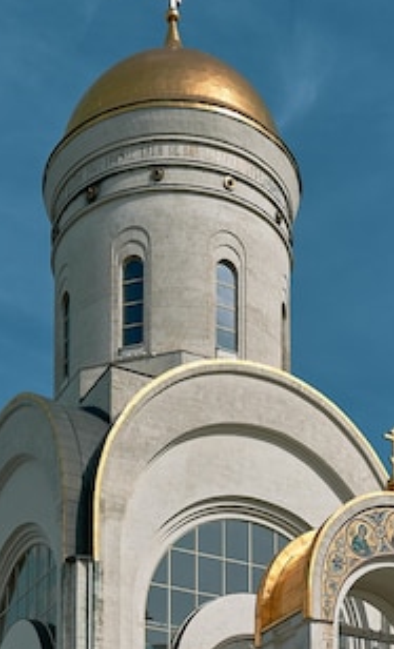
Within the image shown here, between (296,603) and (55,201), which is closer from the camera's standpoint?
(296,603)

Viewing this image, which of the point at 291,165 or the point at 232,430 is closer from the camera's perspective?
the point at 232,430

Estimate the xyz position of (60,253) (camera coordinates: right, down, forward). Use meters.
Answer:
(-2.90, -1.49, 33.81)

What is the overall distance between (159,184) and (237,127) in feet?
7.01

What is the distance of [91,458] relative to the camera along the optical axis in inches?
1081

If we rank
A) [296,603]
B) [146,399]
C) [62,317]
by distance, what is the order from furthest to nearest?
1. [62,317]
2. [146,399]
3. [296,603]

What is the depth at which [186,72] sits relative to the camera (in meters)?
33.4

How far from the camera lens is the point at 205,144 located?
107 ft

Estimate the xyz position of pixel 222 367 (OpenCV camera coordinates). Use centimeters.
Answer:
(46, 79, 2919)

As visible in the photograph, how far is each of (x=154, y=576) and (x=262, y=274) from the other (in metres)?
7.87

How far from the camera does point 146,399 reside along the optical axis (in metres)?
27.9

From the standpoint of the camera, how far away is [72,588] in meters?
25.6

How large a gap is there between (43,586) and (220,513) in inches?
137

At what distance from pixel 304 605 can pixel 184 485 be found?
5.68m

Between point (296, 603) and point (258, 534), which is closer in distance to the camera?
point (296, 603)

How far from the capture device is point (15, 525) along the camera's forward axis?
30.0m

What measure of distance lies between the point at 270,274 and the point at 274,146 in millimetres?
2822

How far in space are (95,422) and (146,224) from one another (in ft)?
17.5

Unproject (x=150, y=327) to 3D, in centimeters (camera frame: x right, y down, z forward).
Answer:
(-91, 6, 3144)

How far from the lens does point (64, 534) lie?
26398 millimetres

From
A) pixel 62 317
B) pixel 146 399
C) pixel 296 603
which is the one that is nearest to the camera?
pixel 296 603

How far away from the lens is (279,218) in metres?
33.8

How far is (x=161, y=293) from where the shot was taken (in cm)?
3167
